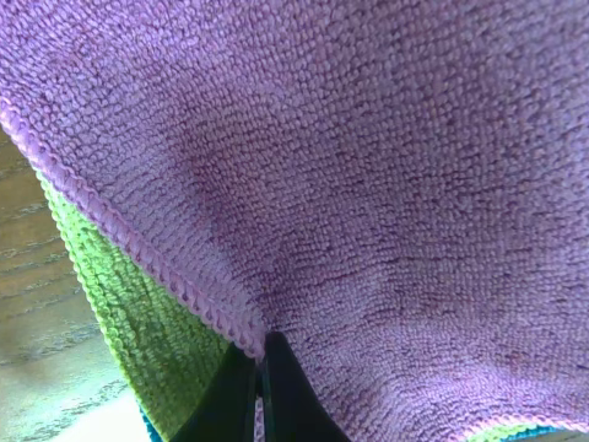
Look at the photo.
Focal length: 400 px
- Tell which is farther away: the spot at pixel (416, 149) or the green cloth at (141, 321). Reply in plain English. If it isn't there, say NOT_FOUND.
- Between the spot at pixel (416, 149) and the green cloth at (141, 321), the object deeper in the scene is the green cloth at (141, 321).
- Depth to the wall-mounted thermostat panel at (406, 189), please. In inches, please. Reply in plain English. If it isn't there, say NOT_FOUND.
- NOT_FOUND
